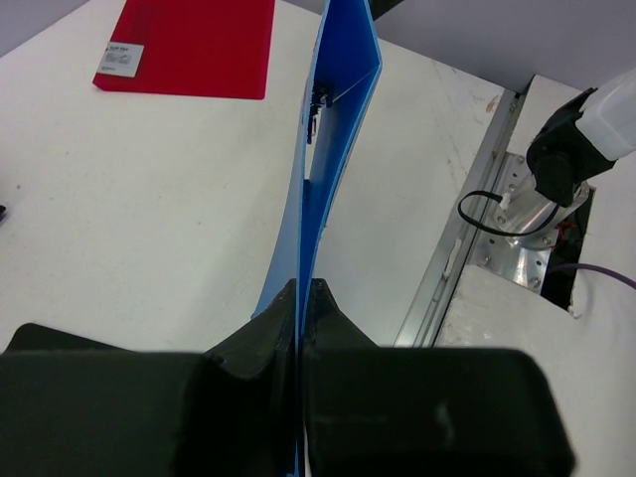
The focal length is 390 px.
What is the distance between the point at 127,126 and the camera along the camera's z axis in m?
0.53

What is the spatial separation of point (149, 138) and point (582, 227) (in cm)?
59.5

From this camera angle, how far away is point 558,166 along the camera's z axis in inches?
14.83

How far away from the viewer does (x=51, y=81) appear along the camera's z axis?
1.839 feet

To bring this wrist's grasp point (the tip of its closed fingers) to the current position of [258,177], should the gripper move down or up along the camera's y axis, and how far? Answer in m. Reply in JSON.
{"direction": "up", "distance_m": 0.103}

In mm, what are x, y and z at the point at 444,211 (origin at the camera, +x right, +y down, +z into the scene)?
(163, -42, 509)

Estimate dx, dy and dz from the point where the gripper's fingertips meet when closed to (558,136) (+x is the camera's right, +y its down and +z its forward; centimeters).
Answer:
(23.5, -11.9, 22.0)

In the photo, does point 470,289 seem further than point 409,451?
Yes

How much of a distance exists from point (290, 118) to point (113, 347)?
375 mm

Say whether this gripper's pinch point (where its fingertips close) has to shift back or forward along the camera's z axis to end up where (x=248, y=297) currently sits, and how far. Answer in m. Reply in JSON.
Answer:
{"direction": "forward", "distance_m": 0.281}

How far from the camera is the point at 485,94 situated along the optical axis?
0.63m

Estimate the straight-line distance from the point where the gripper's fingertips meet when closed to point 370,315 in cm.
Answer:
29.6

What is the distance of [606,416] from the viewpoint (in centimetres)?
39.6

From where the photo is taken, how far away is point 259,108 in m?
0.57

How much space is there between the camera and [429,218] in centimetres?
50.1

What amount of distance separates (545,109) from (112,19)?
0.72 meters

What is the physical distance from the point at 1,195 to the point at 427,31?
684mm

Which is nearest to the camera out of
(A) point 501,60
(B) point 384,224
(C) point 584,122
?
(C) point 584,122

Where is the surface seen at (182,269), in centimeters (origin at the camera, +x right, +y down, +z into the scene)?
(-15.7, 3.0, 44.0)

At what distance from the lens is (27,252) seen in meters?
0.43

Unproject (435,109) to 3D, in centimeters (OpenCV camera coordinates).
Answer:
(17.9, -20.8, 60.0)

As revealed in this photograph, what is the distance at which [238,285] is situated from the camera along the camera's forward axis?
0.44 meters

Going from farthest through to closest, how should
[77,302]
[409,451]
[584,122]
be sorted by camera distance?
[77,302], [584,122], [409,451]

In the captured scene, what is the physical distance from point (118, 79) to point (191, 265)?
33.0 centimetres

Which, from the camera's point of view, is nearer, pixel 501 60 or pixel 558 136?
pixel 558 136

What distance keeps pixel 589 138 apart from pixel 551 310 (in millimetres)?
199

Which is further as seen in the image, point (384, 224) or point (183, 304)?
point (384, 224)
